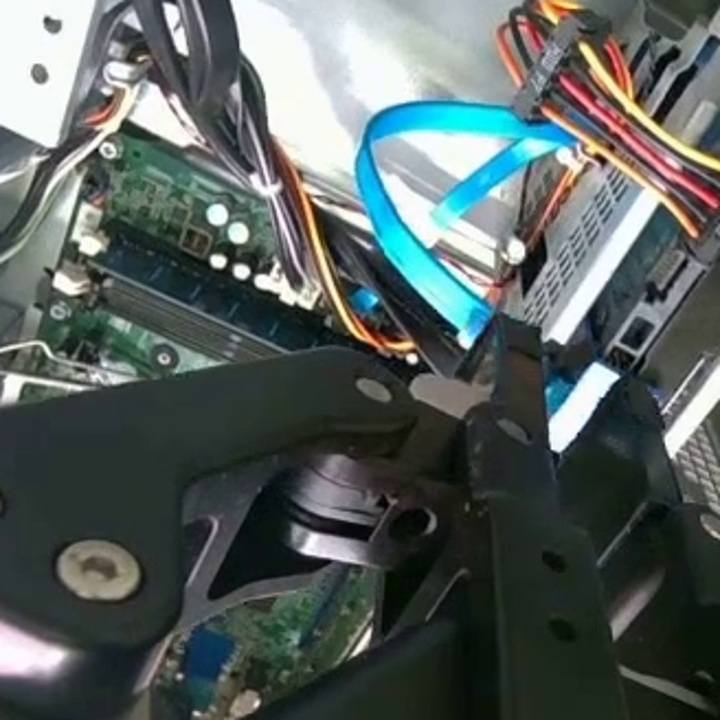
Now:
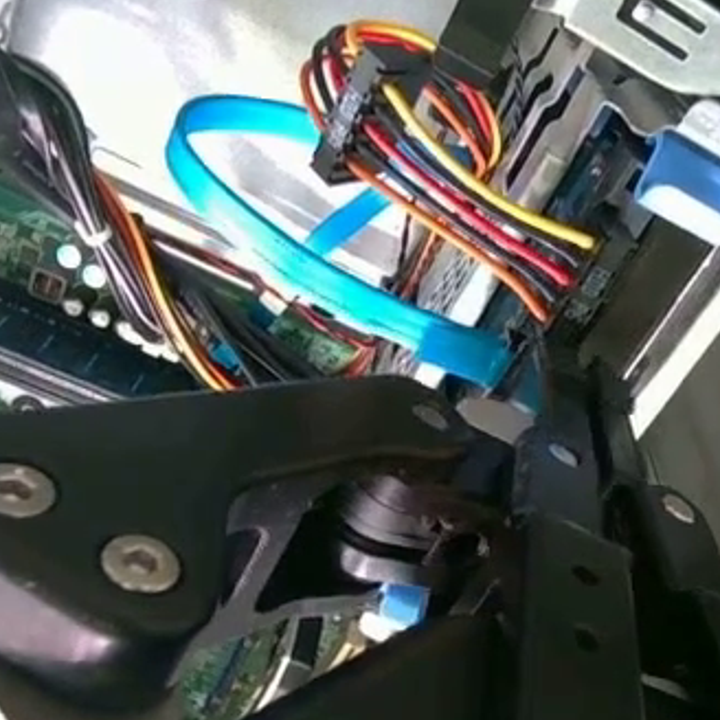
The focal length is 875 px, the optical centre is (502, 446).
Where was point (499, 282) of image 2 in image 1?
[658, 207]
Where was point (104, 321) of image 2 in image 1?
[244, 274]
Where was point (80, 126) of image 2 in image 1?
[261, 91]
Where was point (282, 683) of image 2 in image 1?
hidden
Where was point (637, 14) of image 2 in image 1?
out of view
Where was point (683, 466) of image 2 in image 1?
out of view
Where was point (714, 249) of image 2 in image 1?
out of view
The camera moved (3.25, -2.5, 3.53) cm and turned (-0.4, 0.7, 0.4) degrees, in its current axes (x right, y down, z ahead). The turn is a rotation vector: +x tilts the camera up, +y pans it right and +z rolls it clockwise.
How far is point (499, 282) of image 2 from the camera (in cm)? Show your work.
Same point in image 1: (658, 207)
Lens distortion: small
Without the rotation = (658, 207) rotated by (0.4, -0.7, -0.4) degrees = (646, 200)
Parallax in x = 646 - 499 = 147 px
Pixels from centre = 646 - 502 = 144 px
Depth = (focal length × move right - pixels from centre × move ahead) / parallax = (875 × 3.25 - 144 × 3.53) / 147 = (2843.75 - 508.32) / 147 = 2335.43 / 147 = 15.9 cm
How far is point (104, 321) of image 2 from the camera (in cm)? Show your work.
Same point in image 1: (244, 274)
Lens distortion: small
Without the rotation = (244, 274) rotated by (0.4, -0.7, -0.4) degrees = (231, 269)
Parallax in x = 231 - 104 = 127 px
Pixels from centre = 231 - 502 = -271 px
Depth = (focal length × move right - pixels from centre × move ahead) / parallax = (875 × 3.25 - (-271) × 3.53) / 127 = (2843.75 - (-956.63)) / 127 = 3800.38 / 127 = 29.9 cm
